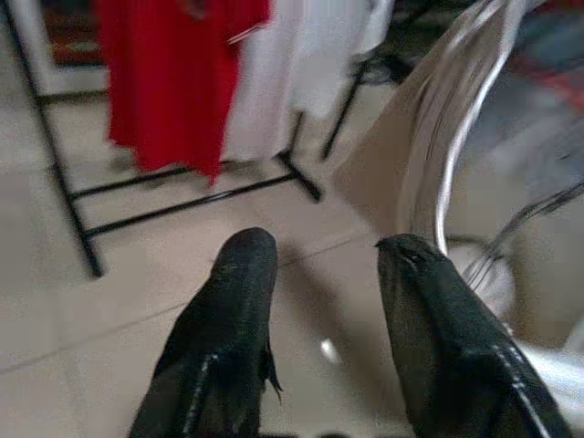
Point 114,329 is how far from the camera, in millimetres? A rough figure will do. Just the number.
761
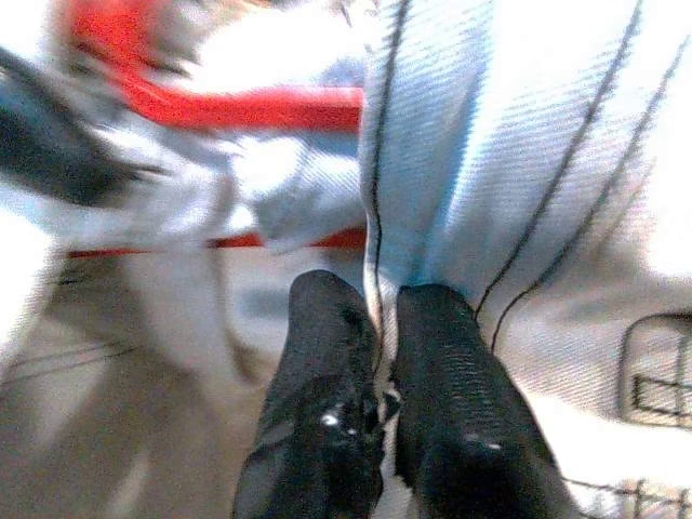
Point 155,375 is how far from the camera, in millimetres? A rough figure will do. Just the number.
891
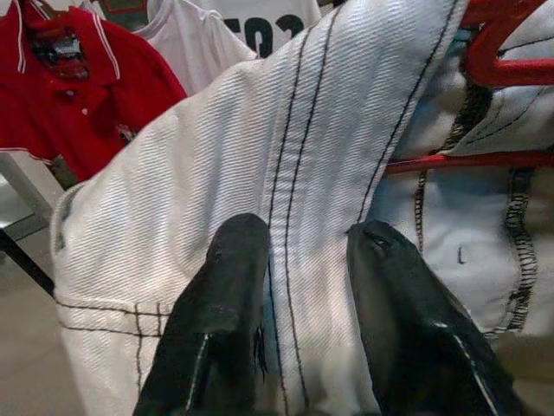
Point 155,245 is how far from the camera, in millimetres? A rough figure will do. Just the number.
113
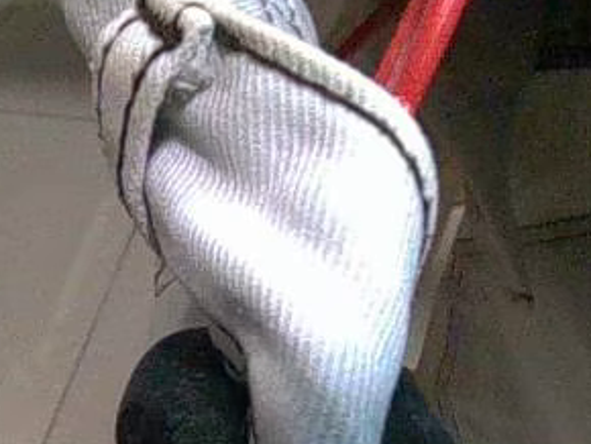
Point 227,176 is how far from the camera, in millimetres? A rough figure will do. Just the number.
67
